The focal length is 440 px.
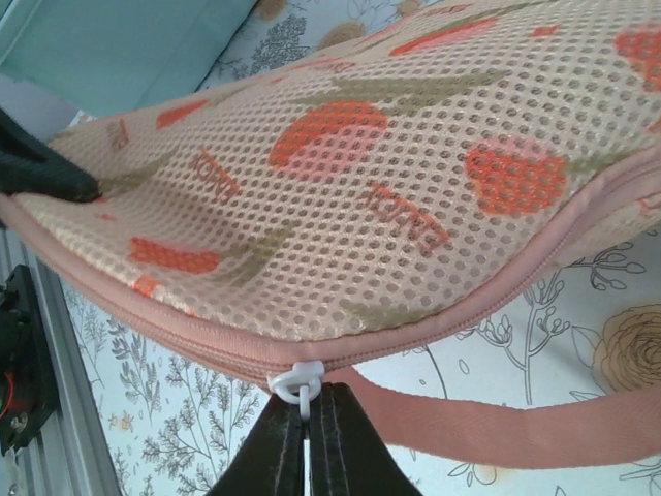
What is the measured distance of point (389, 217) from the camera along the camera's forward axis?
9.8 cm

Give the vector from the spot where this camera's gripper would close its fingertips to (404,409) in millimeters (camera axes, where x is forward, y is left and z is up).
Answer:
(104, -36, -38)

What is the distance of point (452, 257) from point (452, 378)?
0.12 metres

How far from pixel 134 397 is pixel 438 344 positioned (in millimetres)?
221

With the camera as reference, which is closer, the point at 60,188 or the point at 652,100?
the point at 652,100

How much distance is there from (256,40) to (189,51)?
0.06 metres

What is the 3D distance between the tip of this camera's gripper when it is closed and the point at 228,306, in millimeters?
30

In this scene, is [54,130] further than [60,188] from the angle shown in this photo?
Yes

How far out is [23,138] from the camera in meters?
0.13

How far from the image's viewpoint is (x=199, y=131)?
134mm

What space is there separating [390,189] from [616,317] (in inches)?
4.82

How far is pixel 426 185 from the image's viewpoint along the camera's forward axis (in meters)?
0.10

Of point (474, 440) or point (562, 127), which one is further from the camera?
point (474, 440)

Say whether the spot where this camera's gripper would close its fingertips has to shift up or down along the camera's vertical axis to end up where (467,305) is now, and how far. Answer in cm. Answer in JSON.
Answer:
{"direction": "up", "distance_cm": 2.3}

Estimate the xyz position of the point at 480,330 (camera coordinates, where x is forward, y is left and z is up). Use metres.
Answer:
(0.195, -0.065, -0.036)

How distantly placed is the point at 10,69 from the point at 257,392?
26.9cm

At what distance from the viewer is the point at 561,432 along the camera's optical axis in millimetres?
166

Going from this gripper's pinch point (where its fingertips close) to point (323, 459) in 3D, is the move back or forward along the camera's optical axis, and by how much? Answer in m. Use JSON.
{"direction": "back", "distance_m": 0.031}

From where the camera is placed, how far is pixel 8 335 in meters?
0.38

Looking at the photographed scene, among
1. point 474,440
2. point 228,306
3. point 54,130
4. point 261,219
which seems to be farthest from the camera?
point 54,130

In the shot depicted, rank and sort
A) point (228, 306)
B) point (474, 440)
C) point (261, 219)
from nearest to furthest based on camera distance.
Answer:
point (228, 306) < point (261, 219) < point (474, 440)

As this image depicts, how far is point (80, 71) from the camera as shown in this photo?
0.32 m

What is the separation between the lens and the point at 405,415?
19.8 centimetres

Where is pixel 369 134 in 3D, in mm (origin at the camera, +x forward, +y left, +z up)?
(111, -9, 28)

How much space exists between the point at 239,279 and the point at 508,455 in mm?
138

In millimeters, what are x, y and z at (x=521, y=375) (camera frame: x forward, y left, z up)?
(180, -76, -51)

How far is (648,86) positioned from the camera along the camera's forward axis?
0.10 metres
